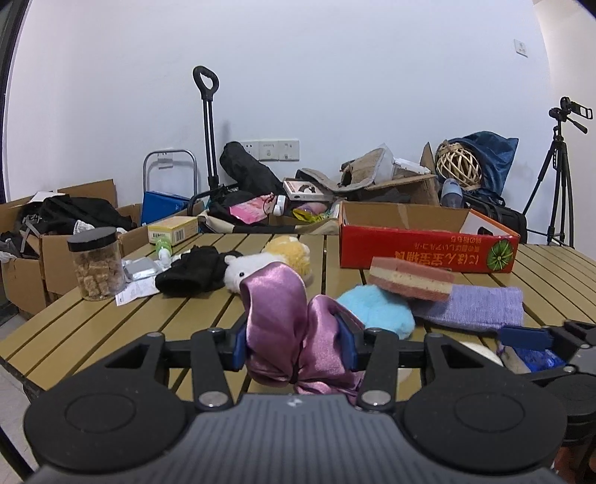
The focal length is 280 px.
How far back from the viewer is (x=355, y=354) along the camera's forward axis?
0.10 m

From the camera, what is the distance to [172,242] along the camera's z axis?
564 mm

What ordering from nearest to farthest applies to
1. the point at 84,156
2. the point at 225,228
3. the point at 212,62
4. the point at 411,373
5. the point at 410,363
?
the point at 410,363, the point at 411,373, the point at 225,228, the point at 212,62, the point at 84,156

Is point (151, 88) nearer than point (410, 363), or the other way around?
point (410, 363)

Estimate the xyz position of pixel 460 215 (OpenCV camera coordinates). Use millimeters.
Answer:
(406, -85, 600)

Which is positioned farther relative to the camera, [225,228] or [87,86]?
[87,86]

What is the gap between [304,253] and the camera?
378mm

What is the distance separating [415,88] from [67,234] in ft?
4.87

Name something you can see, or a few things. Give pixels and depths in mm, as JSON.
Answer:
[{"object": "pink satin bow", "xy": [289, 328], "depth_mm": 123}, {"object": "black garment", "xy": [190, 274], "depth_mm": 350}, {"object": "slatted wooden table", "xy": [112, 317], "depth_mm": 299}]

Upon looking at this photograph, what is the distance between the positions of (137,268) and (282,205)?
0.43m

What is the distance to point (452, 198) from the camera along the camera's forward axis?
2.418ft

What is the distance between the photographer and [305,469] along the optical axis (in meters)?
0.04

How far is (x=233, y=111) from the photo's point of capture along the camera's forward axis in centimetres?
110.5

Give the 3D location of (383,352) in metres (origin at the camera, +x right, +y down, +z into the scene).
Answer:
(0.029, 0.034, 0.084)

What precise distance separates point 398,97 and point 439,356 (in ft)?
4.02

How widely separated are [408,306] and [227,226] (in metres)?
0.58

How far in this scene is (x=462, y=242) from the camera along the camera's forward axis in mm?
396

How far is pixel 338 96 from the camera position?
1.04 metres
